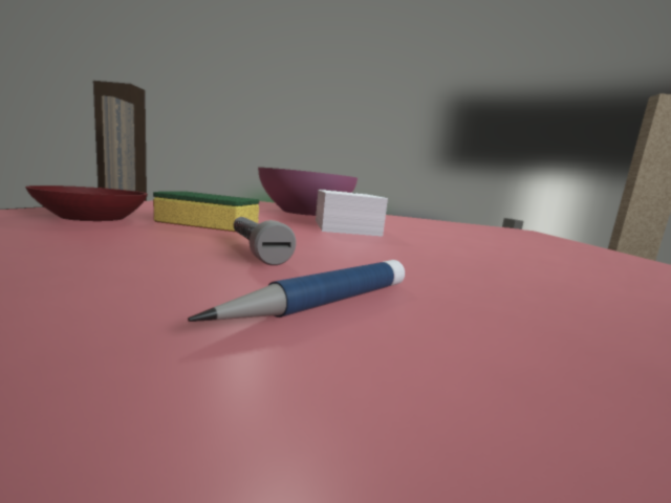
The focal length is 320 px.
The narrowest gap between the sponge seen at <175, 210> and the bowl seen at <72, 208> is 8 mm.
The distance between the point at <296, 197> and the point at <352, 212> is 177 mm.
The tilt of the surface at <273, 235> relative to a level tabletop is 90 deg.
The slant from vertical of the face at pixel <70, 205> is 39 deg.
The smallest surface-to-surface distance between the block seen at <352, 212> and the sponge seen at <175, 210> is 80 mm.
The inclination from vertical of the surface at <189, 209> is 1 deg.
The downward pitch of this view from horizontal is 11 deg.
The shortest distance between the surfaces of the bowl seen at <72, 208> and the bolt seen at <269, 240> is 123 mm.
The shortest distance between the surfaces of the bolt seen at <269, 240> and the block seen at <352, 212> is 129 mm.
